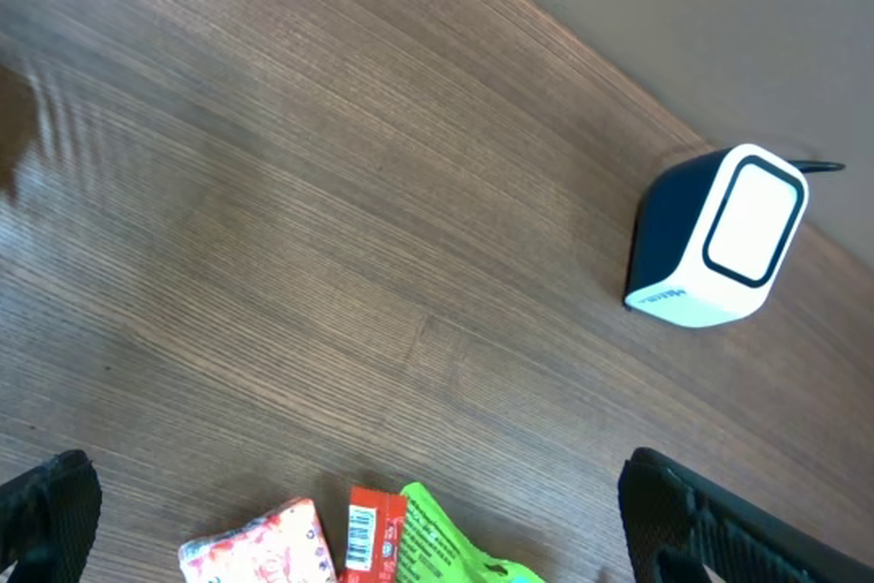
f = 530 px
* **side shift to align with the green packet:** 4.8 cm to the right
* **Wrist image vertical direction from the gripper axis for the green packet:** down
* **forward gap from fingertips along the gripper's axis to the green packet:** 14.2 cm
